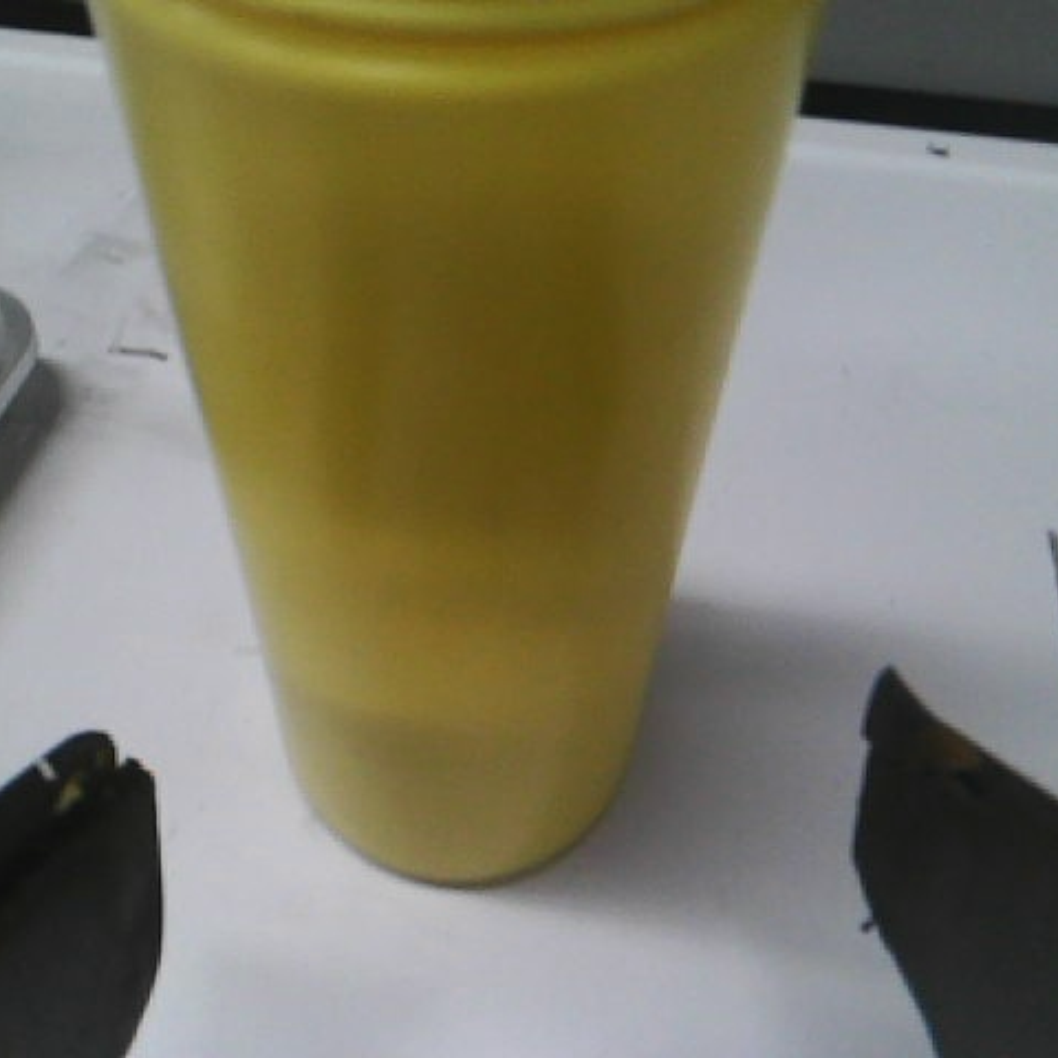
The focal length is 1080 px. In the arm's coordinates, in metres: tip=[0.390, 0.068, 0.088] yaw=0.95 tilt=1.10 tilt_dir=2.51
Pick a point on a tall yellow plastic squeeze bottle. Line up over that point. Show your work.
Tall yellow plastic squeeze bottle: pixel (457, 225)
Spot straight below the gripper: (502, 1024)
Offset right in the image ≈ -0.004 m
Offset up in the image ≈ 0.019 m
Image right, in the arm's axes = (cos(yaw), sin(yaw)) = (cos(0.95), sin(0.95)) = (0.582, 0.813)
Image up, in the arm's axes = (-sin(yaw), cos(yaw)) = (-0.813, 0.582)
Move = offset right × image right + offset up × image up = -0.004 × (0.582, 0.813) + 0.019 × (-0.813, 0.582) = (-0.018, 0.008) m
Goal = tip + move = (0.390, 0.068) + (-0.018, 0.008) = (0.372, 0.076) m
Distance to move = √((-0.018)² + 0.008²) = 0.01970 m
Lined up before moving (within 0.02 m)? 0.01970 < 0.02, so yes
